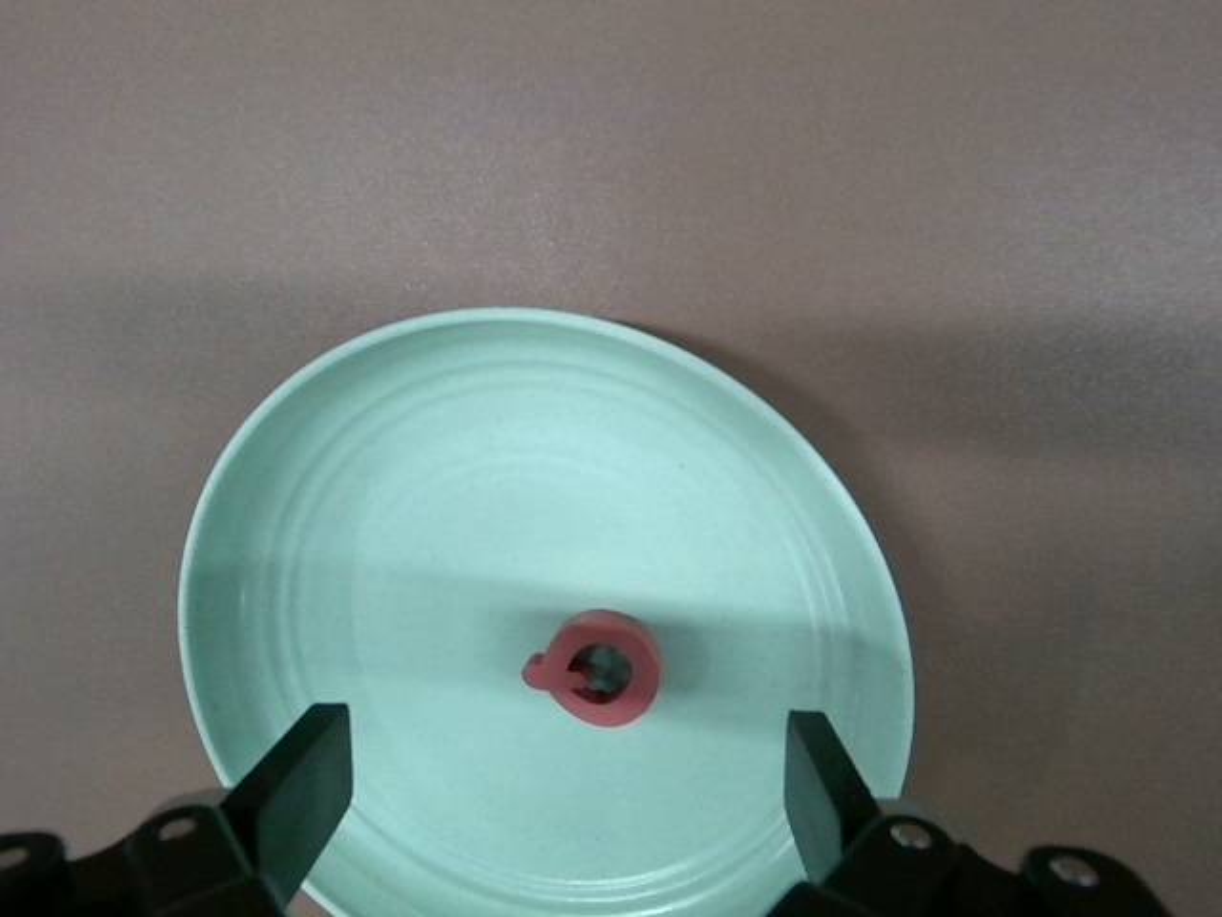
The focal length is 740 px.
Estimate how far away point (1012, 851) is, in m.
0.211
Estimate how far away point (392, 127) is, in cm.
19.6
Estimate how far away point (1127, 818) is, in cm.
20.4
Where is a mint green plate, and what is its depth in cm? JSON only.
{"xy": [468, 478], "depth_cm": 20.9}
